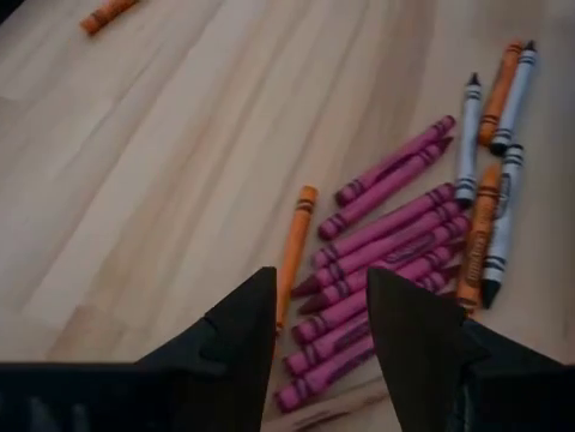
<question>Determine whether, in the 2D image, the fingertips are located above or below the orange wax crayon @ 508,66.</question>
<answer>below</answer>
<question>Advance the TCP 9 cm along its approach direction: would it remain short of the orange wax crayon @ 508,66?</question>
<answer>yes</answer>
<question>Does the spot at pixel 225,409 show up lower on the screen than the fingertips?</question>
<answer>yes</answer>
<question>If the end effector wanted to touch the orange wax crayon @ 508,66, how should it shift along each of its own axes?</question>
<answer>right 11.8 cm, then up 6.3 cm, then forward 15.1 cm</answer>
